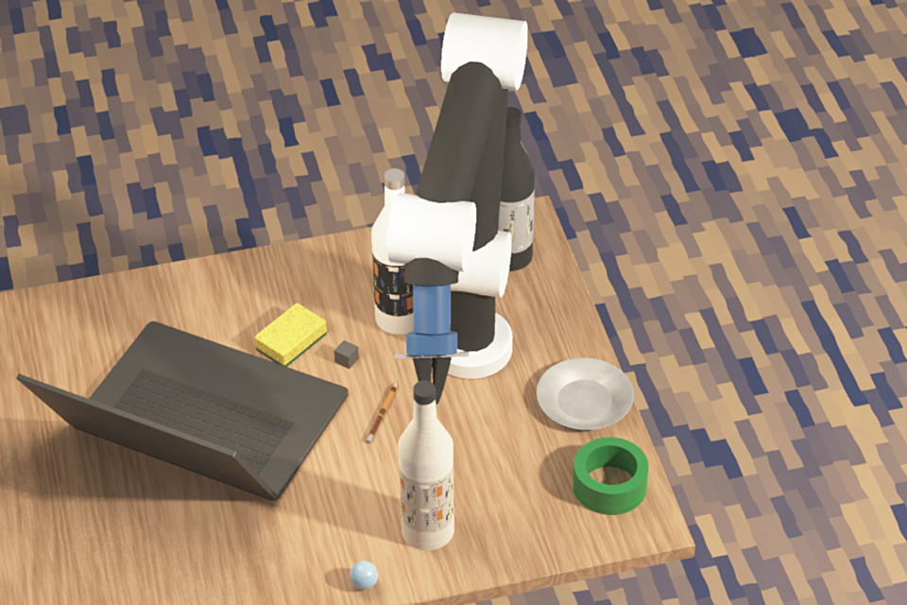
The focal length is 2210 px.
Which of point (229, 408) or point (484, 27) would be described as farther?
point (229, 408)

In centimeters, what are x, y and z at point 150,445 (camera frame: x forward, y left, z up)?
(322.2, 44.0, -20.8)

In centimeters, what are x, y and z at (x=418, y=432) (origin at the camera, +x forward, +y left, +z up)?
(302.7, 4.8, -17.8)

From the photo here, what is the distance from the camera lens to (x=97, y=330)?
3489mm

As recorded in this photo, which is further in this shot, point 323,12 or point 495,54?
point 323,12

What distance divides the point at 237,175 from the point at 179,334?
122.0 cm

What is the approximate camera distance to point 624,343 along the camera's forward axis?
4.29 metres

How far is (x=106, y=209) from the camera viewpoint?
4.57 metres

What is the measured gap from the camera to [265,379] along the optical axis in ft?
11.14

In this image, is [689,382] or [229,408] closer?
[229,408]

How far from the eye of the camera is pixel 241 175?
4.64m

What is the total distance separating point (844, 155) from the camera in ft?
15.34

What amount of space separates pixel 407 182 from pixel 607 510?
1548 millimetres

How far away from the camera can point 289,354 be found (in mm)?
3419

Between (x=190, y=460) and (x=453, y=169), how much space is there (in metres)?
0.57

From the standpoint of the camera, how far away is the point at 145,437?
317.1cm

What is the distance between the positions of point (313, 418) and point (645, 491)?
1.684 feet
